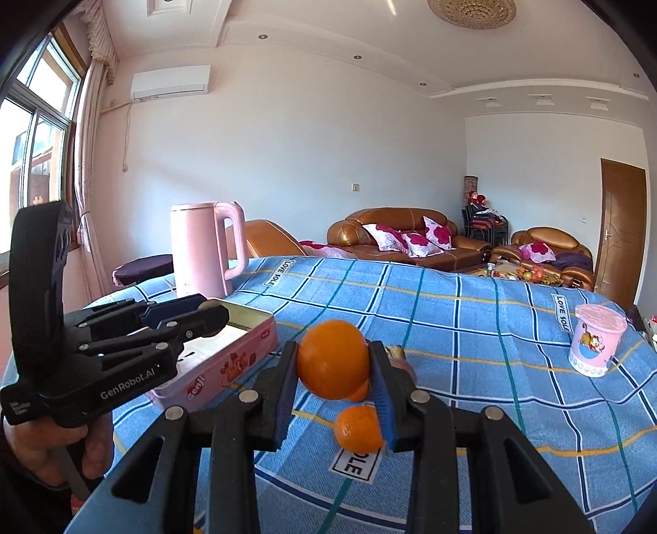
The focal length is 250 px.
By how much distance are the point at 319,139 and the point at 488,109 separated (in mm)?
3171

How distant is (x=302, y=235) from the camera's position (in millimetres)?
2694

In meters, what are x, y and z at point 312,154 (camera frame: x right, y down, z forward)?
(-0.208, -1.398, 2.497)

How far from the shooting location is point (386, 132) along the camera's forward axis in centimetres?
287.6

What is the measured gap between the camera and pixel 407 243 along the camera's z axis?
2.54 metres

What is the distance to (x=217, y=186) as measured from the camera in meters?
2.12

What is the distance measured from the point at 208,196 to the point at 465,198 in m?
3.96

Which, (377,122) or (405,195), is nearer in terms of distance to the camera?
(377,122)

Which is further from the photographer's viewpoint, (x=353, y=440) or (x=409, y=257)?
(x=409, y=257)

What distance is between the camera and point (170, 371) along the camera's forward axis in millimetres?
105

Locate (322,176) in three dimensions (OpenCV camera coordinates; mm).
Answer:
(-94, -1182, 2630)

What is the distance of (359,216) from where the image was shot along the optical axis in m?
2.78

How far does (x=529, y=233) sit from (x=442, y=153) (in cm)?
190.5

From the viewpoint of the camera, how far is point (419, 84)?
8.928 feet

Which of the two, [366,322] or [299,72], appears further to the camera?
[299,72]

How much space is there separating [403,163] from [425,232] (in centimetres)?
104.2

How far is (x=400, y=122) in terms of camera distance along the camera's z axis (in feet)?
9.62

